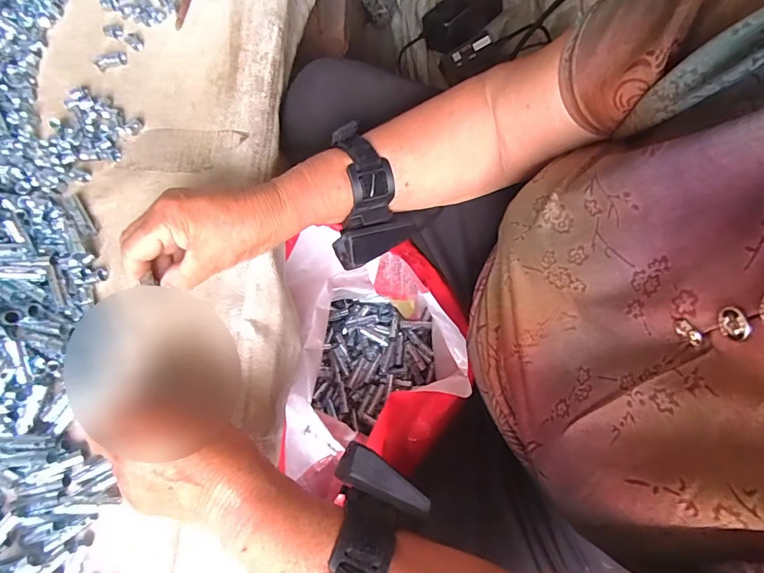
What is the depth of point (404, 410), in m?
0.431
